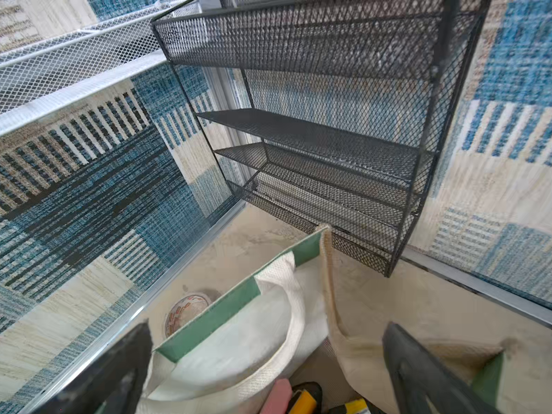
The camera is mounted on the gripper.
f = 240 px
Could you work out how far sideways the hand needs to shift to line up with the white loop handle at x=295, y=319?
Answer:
Maybe 2.5 cm right.
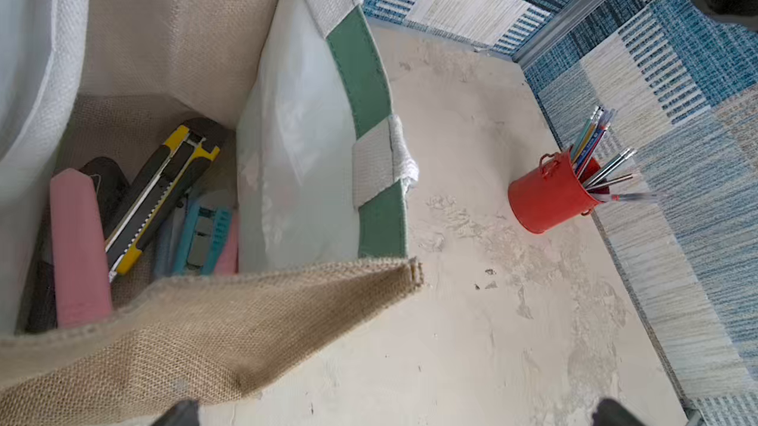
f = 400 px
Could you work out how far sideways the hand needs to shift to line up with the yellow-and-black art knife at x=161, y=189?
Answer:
Maybe 19.1 cm left.
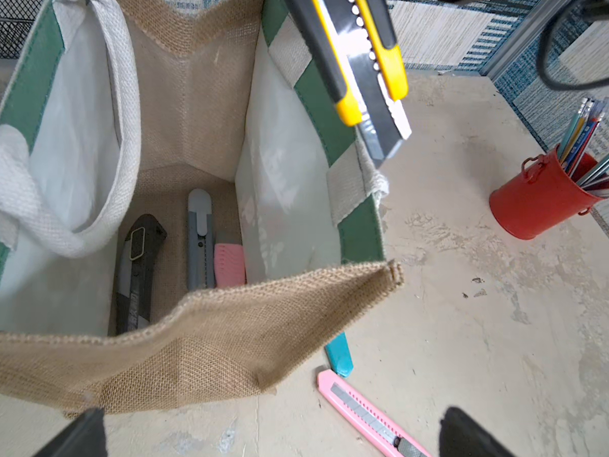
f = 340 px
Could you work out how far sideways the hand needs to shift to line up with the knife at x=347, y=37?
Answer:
Maybe 2.7 cm right.
